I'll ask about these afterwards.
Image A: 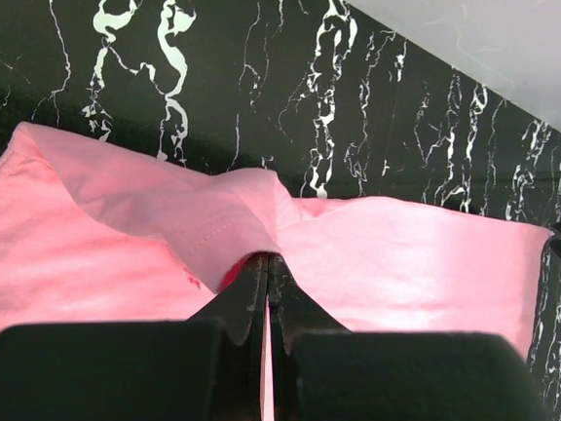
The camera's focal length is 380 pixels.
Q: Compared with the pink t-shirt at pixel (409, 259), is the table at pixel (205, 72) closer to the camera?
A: Yes.
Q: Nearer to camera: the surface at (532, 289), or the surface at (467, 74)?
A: Pretty sure it's the surface at (467, 74).
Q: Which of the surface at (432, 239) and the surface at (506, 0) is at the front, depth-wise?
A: Should be the surface at (506, 0).
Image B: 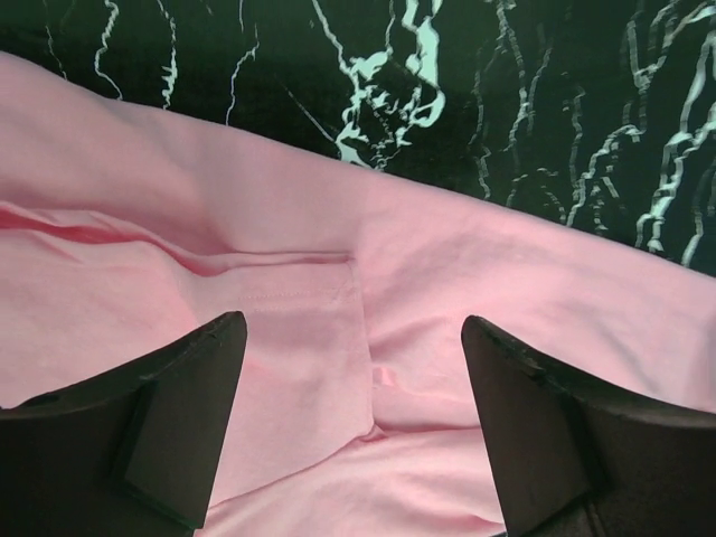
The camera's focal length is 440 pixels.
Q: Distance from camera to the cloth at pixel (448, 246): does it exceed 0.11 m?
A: Yes.
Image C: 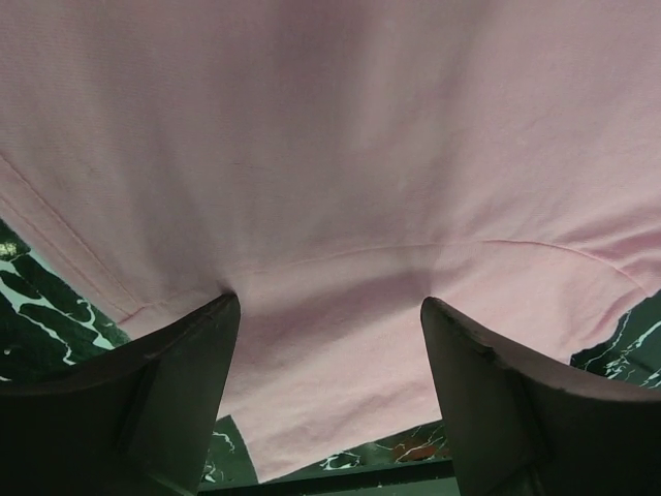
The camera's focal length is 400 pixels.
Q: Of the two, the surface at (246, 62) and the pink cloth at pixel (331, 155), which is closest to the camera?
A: That's the surface at (246, 62).
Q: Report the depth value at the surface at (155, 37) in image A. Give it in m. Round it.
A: Depth: 0.26 m.
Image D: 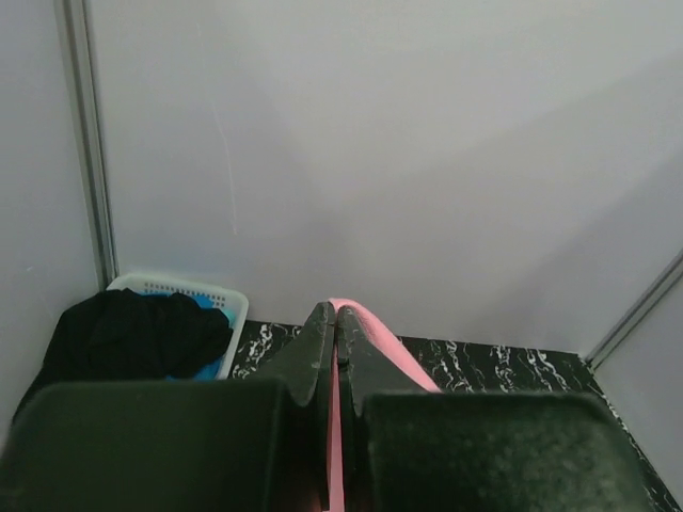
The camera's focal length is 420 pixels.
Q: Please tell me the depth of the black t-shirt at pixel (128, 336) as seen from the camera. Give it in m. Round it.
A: Estimated at 0.64 m.
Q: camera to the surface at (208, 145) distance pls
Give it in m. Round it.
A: Close to 0.69 m.
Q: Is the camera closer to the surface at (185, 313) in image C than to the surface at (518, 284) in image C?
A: Yes.
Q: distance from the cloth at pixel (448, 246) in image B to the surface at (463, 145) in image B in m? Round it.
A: They're about 0.06 m apart.
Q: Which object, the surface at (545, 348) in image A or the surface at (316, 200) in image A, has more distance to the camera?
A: The surface at (545, 348) in image A lies farther out.
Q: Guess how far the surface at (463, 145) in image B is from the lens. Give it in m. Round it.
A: The camera is 0.24 m from the surface at (463, 145) in image B.
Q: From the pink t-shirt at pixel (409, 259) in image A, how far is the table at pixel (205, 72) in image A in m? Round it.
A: I get 0.27 m.
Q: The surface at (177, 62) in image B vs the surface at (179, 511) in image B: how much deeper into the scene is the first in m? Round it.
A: 0.09 m.
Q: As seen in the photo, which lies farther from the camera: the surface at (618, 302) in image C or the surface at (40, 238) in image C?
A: The surface at (618, 302) in image C, it's more distant.
